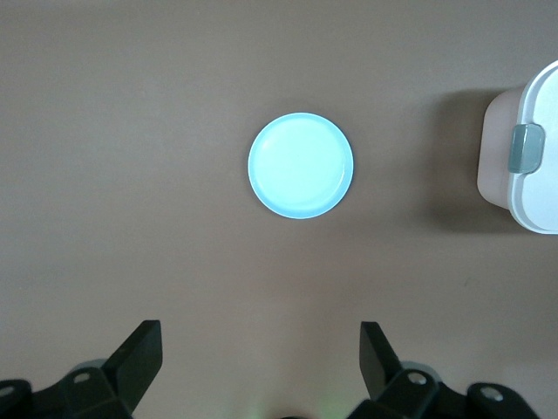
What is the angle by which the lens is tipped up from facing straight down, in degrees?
11°
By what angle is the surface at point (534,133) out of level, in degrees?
2°
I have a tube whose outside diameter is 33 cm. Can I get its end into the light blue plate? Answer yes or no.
No
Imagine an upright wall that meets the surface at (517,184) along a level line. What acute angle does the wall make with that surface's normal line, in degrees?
40°
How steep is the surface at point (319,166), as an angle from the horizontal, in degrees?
2°
